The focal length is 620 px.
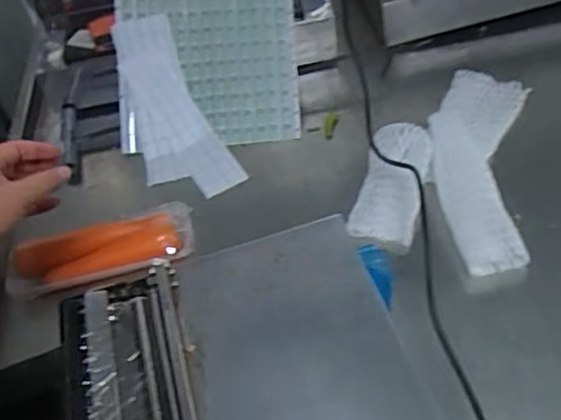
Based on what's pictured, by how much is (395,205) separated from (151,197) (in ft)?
1.17

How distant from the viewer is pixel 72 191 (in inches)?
37.34

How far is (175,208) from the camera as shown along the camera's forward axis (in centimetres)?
83.8

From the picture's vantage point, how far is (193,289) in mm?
560

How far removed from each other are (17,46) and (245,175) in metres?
0.83

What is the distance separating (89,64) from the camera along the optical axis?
3.405 ft

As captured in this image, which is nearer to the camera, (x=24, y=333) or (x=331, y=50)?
(x=24, y=333)

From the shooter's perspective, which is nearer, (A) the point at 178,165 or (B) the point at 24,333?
(B) the point at 24,333

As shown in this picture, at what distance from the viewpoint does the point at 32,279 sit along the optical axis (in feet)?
2.58

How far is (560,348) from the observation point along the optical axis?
0.64 meters

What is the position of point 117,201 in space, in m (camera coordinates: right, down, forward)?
(-0.239, -0.013, 0.912)

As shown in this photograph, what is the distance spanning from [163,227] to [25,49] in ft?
2.78

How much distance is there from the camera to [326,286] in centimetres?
54.2

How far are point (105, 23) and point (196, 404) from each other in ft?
2.34

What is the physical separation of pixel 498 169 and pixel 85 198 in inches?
23.63

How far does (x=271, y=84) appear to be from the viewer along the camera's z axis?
0.97m

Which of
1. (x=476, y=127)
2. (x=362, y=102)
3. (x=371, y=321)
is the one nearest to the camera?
(x=371, y=321)

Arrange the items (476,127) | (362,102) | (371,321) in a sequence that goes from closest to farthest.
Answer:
(371,321) < (476,127) < (362,102)

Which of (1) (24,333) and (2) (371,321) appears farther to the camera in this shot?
(1) (24,333)

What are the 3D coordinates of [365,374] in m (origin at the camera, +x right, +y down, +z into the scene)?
(0.067, 0.130, 0.482)

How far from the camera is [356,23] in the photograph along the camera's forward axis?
122.9cm

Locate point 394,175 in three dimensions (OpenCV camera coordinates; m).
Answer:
(0.147, -0.045, 0.787)
